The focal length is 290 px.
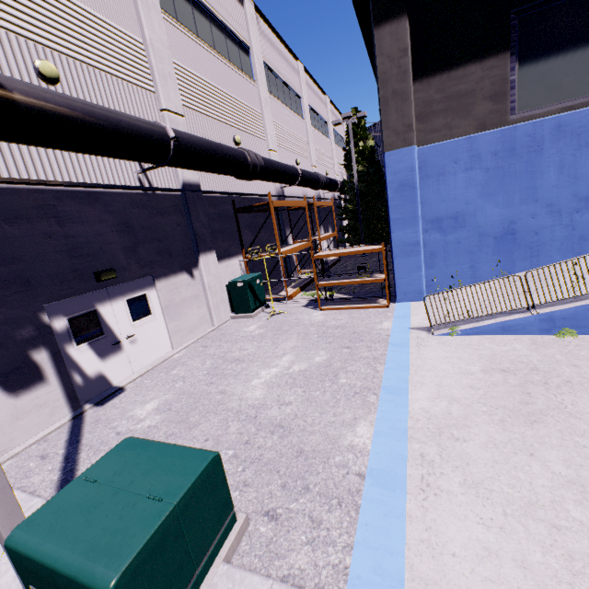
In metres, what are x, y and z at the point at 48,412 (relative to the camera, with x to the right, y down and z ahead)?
(-5.23, 2.51, 6.25)

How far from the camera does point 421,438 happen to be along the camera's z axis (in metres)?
4.30

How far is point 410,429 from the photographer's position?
178 inches

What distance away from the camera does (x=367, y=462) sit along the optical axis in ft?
13.5

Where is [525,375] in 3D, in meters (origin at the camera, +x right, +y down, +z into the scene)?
(4.20, 1.46, 5.34)

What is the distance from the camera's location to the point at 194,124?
36.5 ft

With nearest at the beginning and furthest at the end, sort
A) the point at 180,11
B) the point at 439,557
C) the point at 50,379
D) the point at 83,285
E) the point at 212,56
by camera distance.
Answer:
the point at 439,557 → the point at 50,379 → the point at 83,285 → the point at 180,11 → the point at 212,56

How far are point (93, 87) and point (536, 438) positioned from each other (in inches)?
462

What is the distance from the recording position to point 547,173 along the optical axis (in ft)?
28.0

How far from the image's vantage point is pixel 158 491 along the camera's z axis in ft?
9.04

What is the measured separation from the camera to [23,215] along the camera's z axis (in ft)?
19.9

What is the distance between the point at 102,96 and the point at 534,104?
38.9 feet

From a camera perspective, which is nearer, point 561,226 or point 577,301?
point 577,301

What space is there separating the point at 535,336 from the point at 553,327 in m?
0.40

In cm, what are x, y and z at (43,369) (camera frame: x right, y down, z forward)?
(-530, 159, 623)

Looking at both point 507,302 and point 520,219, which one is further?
point 520,219

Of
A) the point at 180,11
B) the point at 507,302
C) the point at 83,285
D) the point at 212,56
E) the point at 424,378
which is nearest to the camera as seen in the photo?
the point at 424,378

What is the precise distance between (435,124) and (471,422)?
8.78 meters

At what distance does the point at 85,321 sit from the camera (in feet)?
23.5

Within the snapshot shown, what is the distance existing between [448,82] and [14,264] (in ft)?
39.4

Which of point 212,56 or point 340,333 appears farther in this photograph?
point 212,56

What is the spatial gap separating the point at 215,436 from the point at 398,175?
897cm

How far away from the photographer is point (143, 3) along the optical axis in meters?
8.98
